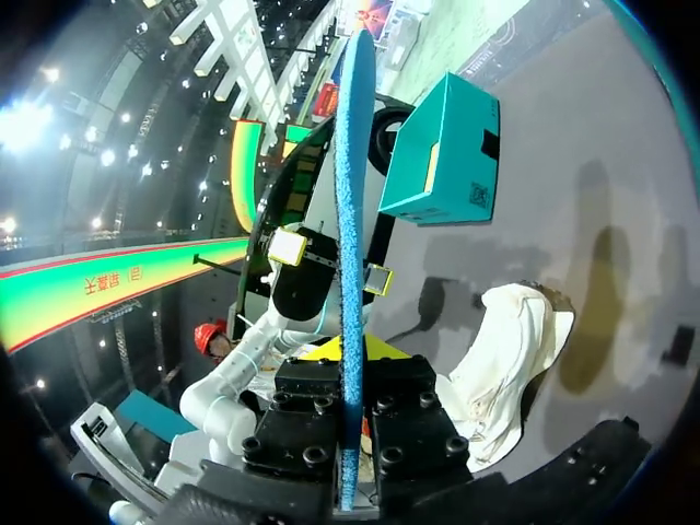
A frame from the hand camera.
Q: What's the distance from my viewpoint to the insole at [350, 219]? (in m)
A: Roughly 0.073 meters from the viewpoint.
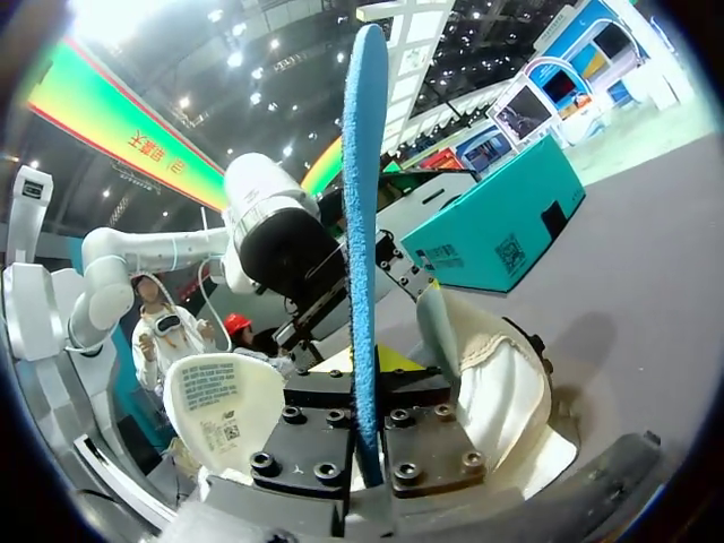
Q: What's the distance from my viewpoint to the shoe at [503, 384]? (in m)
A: Roughly 0.067 meters from the viewpoint.
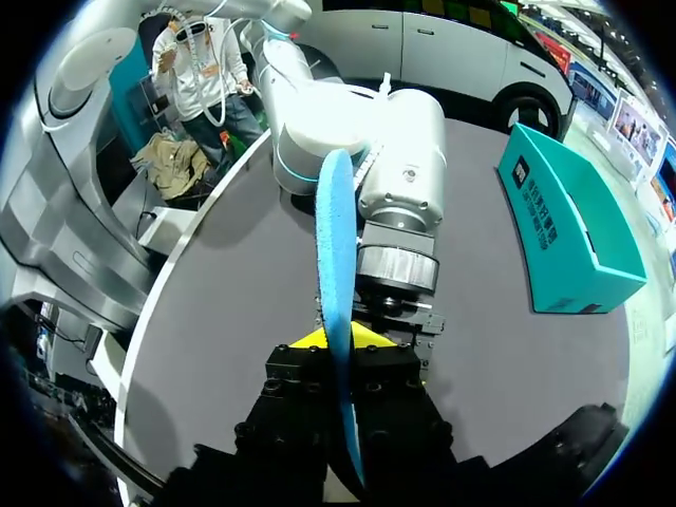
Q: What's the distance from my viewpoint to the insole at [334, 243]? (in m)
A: Roughly 0.085 meters from the viewpoint.
